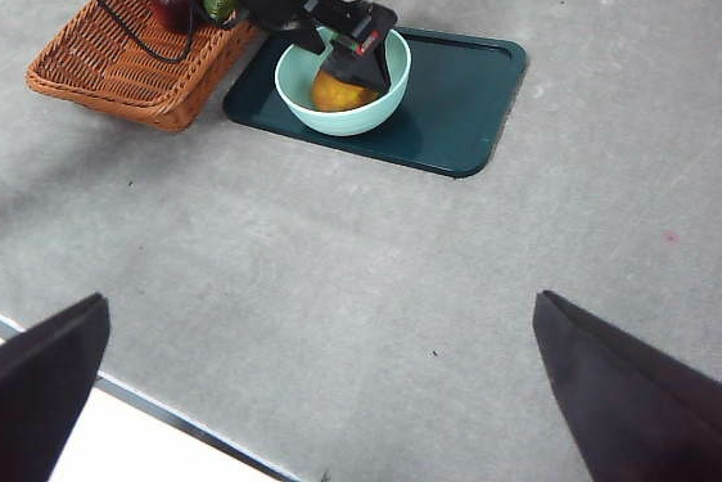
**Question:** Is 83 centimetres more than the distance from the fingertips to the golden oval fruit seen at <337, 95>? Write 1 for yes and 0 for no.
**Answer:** 1

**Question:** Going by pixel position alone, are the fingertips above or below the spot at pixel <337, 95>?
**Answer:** below

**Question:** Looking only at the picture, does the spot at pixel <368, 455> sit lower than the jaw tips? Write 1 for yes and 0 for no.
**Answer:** 1

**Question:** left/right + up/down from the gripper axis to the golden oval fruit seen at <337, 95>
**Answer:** right by 1.4 centimetres / down by 5.0 centimetres

